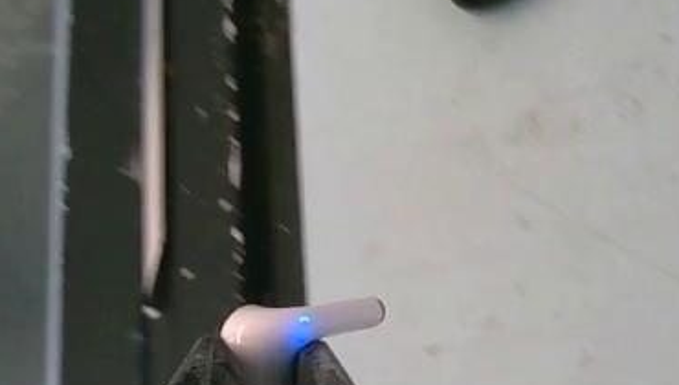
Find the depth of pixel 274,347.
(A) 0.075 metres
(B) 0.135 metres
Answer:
(B)
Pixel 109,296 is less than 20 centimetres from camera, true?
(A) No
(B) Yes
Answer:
(A)
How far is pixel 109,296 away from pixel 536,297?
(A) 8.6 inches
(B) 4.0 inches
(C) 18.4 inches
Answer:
(A)
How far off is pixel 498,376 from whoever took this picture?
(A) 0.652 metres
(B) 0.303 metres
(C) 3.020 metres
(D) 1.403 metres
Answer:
(B)
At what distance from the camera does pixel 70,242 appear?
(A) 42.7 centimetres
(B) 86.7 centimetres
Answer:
(A)
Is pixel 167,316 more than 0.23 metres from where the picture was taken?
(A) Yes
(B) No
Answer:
(A)
